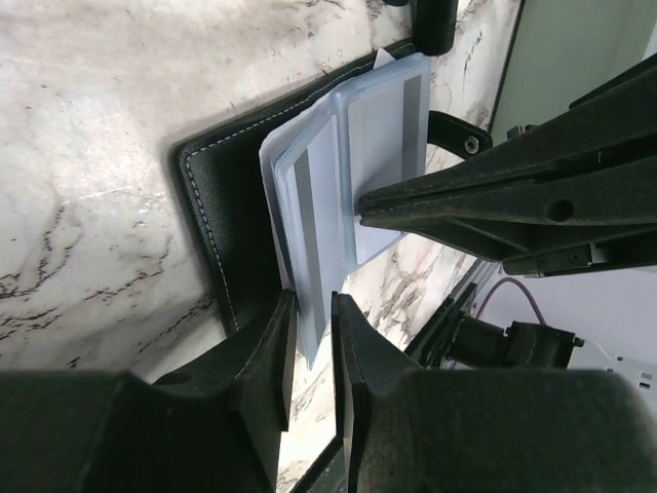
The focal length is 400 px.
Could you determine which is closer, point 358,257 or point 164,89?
point 164,89

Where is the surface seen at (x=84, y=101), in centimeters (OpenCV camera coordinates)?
(-5.6, -3.4, 9.0)

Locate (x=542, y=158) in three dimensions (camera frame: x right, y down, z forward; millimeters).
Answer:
(79, -35, 150)

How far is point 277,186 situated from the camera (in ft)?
0.395

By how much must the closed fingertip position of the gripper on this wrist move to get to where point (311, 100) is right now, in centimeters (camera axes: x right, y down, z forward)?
(-0.1, -7.5, 0.1)

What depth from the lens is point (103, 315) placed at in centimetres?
11.0

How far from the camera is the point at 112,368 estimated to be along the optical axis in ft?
0.384

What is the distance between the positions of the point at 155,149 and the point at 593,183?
142 millimetres

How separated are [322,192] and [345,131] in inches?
1.19

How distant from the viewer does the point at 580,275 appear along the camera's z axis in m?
0.708

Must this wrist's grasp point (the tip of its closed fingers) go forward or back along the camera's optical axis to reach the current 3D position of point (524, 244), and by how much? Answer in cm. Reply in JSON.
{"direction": "forward", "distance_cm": 3.6}

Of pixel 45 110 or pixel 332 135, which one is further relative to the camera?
pixel 332 135

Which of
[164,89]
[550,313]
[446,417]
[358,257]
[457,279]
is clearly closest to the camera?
[446,417]

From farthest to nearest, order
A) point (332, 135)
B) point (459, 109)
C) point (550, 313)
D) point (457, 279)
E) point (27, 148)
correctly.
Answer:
point (550, 313)
point (457, 279)
point (459, 109)
point (332, 135)
point (27, 148)

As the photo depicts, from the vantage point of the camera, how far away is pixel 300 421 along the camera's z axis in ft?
0.779

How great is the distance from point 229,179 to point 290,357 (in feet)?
0.214

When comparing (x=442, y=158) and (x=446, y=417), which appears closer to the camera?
(x=446, y=417)

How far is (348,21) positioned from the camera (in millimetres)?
162

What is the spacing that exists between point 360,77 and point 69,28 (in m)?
0.114

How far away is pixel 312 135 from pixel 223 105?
3.4cm

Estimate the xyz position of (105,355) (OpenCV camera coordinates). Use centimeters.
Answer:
(-6.5, 3.0, 11.4)

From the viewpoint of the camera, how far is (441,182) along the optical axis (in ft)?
0.555

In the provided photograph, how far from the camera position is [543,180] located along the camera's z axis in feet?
0.507

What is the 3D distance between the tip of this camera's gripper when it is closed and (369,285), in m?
0.118

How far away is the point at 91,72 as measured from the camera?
0.293 ft

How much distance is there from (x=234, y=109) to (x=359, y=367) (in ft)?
0.296

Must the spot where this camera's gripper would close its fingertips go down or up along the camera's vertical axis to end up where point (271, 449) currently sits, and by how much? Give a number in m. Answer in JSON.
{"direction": "down", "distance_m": 0.033}
